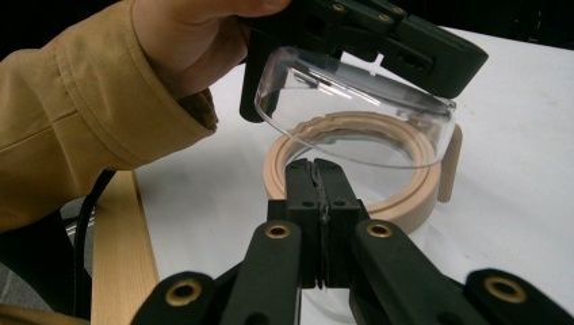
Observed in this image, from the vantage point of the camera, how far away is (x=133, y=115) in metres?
0.19

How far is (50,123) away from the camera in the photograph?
0.20 m

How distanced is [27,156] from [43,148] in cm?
1.2

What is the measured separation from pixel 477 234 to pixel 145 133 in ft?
0.76

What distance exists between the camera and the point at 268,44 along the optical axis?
16.5 cm

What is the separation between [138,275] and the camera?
0.698 ft

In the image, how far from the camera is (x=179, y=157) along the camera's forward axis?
1.033 feet

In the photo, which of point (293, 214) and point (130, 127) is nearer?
point (293, 214)

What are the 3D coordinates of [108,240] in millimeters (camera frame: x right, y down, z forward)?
(-147, 65, 243)

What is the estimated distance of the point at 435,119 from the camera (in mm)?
117

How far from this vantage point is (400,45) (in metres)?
0.13

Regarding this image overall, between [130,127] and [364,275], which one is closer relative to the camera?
[364,275]

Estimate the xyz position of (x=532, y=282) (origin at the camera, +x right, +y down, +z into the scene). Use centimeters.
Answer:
(14.0, 6.8, 16.6)

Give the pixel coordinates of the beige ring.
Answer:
(405, 209)

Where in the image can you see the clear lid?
[352, 122]

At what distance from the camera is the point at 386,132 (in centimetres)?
9.7

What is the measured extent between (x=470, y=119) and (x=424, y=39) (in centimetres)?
19.8

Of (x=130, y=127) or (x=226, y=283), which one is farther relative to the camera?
(x=130, y=127)

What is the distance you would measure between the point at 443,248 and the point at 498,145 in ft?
0.41
